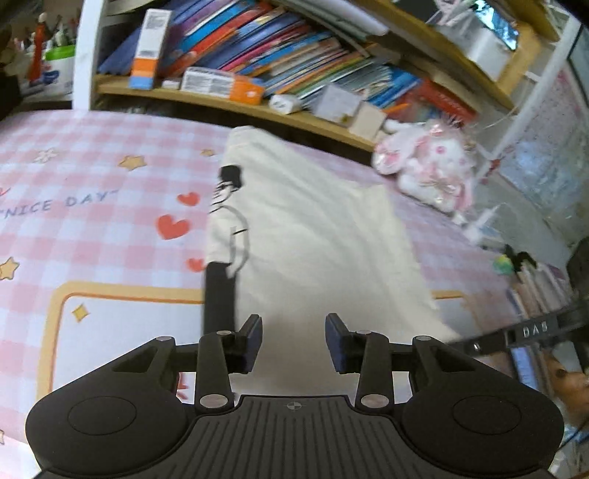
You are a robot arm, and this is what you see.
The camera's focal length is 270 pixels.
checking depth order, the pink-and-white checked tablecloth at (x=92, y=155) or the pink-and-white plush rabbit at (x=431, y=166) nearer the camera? That's the pink-and-white checked tablecloth.
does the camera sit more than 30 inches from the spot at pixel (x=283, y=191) Nope
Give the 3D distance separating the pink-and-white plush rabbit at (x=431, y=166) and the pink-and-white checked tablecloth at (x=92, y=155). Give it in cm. approx 57.4 centimetres
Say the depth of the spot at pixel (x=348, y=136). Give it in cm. Roughly 51.4 centimetres.
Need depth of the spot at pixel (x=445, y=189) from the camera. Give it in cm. Around 49.7 centimetres.
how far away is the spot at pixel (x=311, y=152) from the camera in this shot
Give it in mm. About 480 millimetres.
